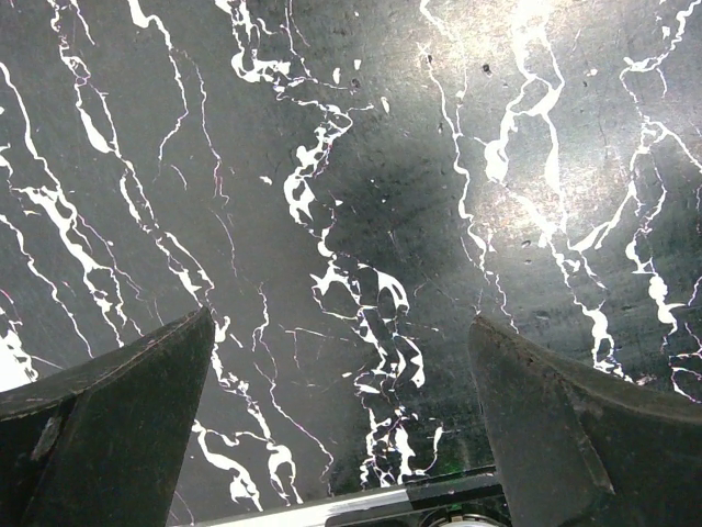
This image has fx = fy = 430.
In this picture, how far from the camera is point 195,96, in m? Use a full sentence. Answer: Relative to the camera, point 195,96 sits at a depth of 0.231 meters.
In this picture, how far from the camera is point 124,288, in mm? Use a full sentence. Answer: From the lens, point 124,288 is about 276 millimeters away.
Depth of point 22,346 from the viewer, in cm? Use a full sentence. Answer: In this image, the depth of point 22,346 is roughly 30.5 centimeters.
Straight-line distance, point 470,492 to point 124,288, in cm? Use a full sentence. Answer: Point 470,492 and point 124,288 are 26.4 centimeters apart.
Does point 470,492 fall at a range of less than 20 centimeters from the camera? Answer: no
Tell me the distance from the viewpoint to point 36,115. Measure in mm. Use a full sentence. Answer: Point 36,115 has a depth from the camera of 249 millimeters.
